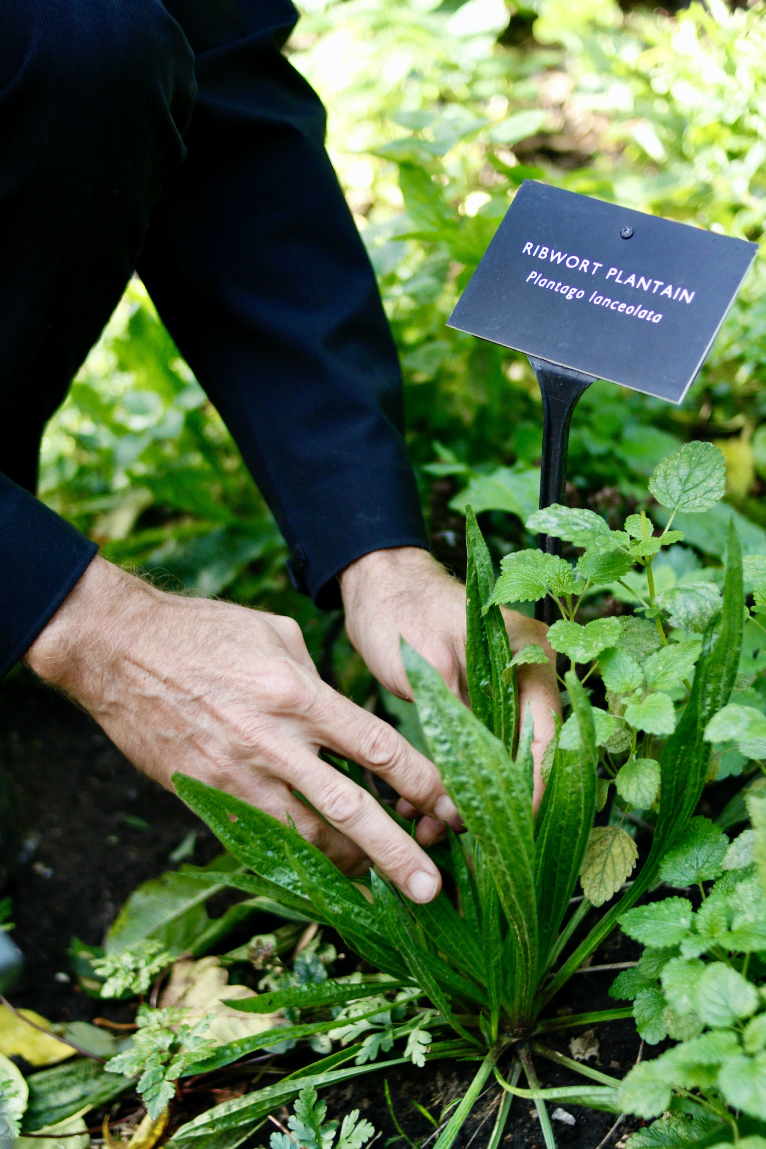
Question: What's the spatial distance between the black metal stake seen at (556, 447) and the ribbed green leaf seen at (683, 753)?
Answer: They're about 155mm apart.

